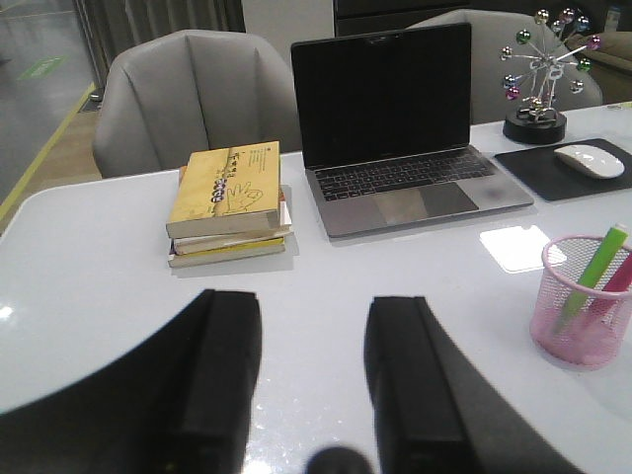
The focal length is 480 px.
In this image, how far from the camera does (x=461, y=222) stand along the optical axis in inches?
26.80

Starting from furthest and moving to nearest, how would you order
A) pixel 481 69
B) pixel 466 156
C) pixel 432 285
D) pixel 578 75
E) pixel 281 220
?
pixel 481 69 > pixel 578 75 > pixel 466 156 > pixel 281 220 > pixel 432 285

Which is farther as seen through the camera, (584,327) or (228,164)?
(228,164)

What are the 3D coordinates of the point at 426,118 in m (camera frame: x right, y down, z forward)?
(0.188, -0.167, 0.834)

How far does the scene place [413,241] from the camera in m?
0.652

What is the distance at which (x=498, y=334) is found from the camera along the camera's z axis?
0.508 metres

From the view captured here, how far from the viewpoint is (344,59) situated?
2.538 feet

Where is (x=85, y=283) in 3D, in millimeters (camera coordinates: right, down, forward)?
(-299, 89, 630)

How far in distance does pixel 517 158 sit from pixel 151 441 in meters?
0.853

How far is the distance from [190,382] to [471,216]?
2.144 feet

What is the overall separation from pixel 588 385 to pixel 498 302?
0.401 ft

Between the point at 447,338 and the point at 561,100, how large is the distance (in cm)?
111.8

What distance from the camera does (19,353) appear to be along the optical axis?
53.5cm

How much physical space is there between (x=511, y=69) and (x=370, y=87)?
0.468 meters

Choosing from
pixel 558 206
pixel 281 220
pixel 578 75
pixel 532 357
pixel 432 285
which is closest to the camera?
pixel 532 357

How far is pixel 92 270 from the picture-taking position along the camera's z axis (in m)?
0.653

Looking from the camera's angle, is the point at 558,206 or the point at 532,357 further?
the point at 558,206

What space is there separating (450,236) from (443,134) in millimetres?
264

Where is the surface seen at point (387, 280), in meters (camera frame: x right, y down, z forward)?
(0.086, 0.080, 0.589)

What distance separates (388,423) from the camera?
0.080 m

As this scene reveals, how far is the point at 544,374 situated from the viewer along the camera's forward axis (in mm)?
462

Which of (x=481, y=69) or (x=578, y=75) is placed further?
(x=481, y=69)

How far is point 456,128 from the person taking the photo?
2.795ft
